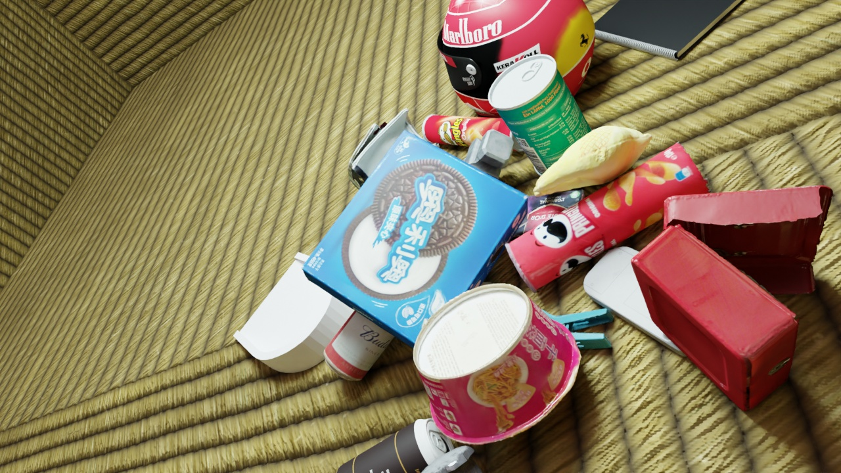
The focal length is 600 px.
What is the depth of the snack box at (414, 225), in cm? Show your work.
Edge pixels: (469, 163), (366, 317)
True size across the line of sight ≈ 23.9 cm
Size in the image = √((469 - 366)² + (317 - 163)²) = 185 px
Distance from the camera = focal length × true size / size in the image = 600 × 23.9 / 185 = 77.5 cm
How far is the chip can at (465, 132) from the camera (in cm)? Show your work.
Edge pixels: (420, 129), (511, 133)
True size across the line of sight ≈ 15.3 cm
Size in the image = √((511 - 420)² + (133 - 129)²) = 91 px
Distance from the camera = focal length × true size / size in the image = 600 × 15.3 / 91 = 100.9 cm
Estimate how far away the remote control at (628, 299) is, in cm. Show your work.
Edge pixels: (628, 246), (674, 352)
True size across the line of sight ≈ 12.5 cm
Size in the image = √((674 - 628)² + (352 - 246)²) = 116 px
Distance from the camera = focal length × true size / size in the image = 600 × 12.5 / 116 = 64.7 cm
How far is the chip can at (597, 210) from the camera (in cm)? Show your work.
Edge pixels: (516, 271), (695, 165)
True size across the line of sight ≈ 24.8 cm
Size in the image = √((695 - 516)² + (271 - 165)²) = 208 px
Distance from the camera = focal length × true size / size in the image = 600 × 24.8 / 208 = 71.5 cm
